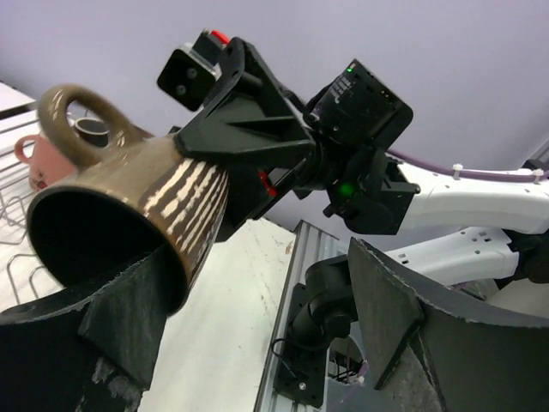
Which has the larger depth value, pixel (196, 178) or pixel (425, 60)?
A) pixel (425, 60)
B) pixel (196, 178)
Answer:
A
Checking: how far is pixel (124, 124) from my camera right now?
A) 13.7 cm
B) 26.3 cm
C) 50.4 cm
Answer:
A
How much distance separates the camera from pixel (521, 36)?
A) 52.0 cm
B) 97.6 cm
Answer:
A
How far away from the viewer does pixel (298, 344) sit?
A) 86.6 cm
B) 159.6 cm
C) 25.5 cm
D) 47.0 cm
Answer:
D
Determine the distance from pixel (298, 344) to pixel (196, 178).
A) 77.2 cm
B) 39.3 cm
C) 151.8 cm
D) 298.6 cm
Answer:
B
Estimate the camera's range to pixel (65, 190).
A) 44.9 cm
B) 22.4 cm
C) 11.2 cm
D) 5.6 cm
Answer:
C
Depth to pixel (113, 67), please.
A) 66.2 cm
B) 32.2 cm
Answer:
A
